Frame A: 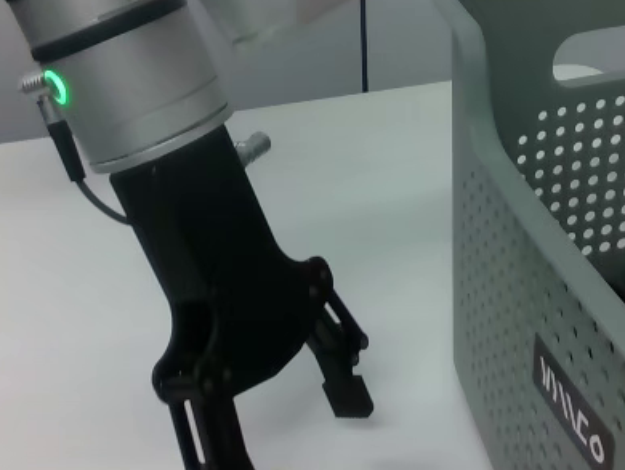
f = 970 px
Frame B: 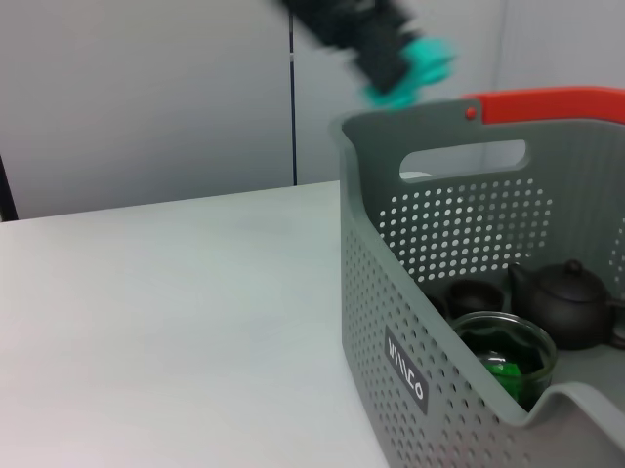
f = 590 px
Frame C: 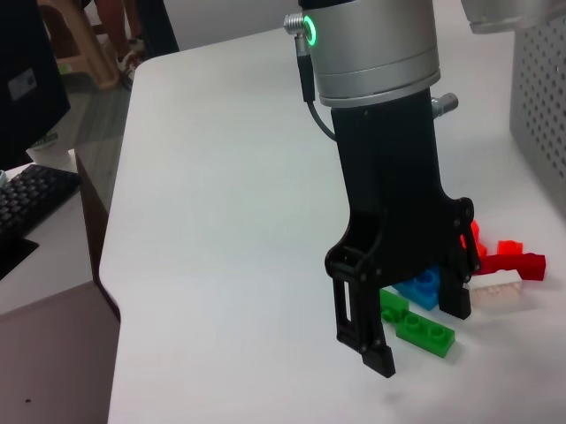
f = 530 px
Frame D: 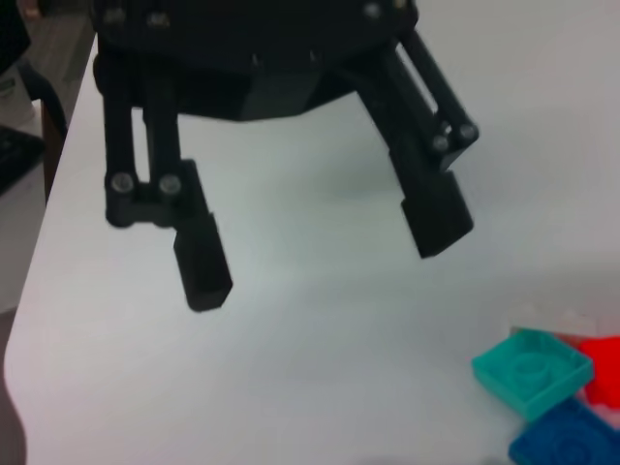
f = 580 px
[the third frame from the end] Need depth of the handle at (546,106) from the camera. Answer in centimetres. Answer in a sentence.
It's 47.6 cm away.
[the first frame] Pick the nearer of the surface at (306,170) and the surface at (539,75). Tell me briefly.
The surface at (539,75), I think.
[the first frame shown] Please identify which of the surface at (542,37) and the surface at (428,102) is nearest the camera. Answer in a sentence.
The surface at (542,37) is nearer.
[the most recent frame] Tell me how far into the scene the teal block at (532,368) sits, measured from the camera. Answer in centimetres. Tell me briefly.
Depth: 22.3 cm.
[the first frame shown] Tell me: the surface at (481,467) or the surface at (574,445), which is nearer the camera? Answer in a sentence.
The surface at (574,445) sits closer.
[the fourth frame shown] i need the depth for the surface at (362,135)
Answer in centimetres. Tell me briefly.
Roughly 34.8 cm from the viewpoint.
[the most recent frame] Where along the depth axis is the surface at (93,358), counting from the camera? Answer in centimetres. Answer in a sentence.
Its depth is about 27.6 cm.
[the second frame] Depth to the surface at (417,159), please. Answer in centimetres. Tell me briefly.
About 89.0 cm from the camera.
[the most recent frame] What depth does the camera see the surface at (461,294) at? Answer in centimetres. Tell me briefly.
Looks like 26.6 cm.
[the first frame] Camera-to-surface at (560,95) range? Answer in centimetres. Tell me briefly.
Estimated at 44.9 cm.
